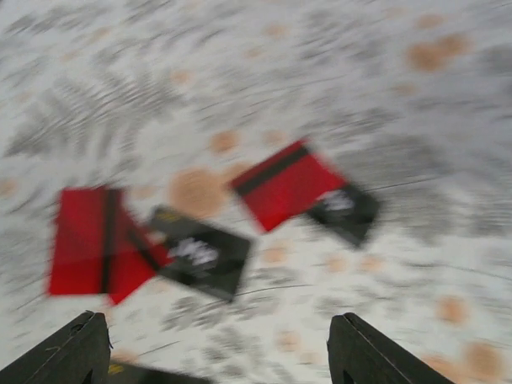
<question>Looking at the gripper camera image, is the red card at <280, 187> narrower than 3 centimetres?</question>
<answer>No.</answer>
<question>With respect to the picture, does the red card at <280, 187> head down or up to reach the black VIP card at <208, 250>?</question>
<answer>Down.</answer>
